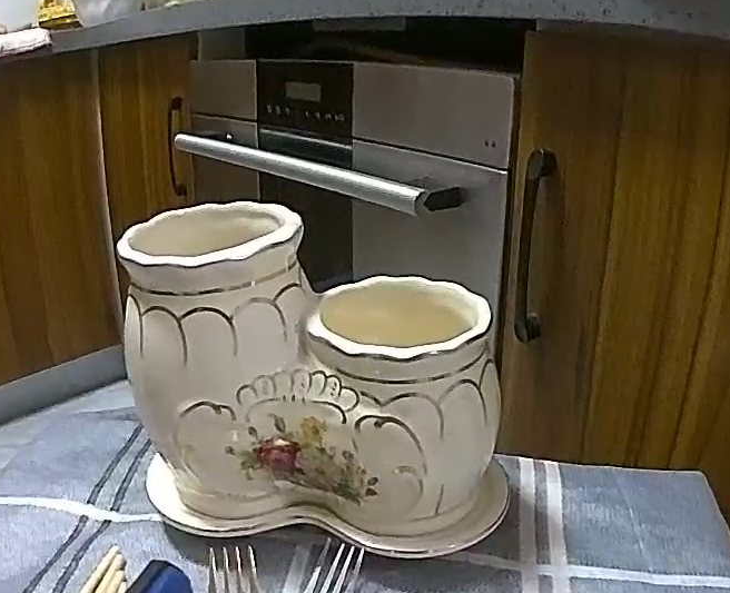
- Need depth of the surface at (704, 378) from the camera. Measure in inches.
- It's 16.4 in away.
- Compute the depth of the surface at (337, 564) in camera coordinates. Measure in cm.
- The surface at (337, 564) sits about 30.9 cm away.
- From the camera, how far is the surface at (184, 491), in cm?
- Somewhere near 32.2 cm.
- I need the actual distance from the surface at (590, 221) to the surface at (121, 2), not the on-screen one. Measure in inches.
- About 50.6 in apart.
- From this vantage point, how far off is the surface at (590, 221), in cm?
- About 46.5 cm from the camera.
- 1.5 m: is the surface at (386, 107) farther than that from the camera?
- Nope
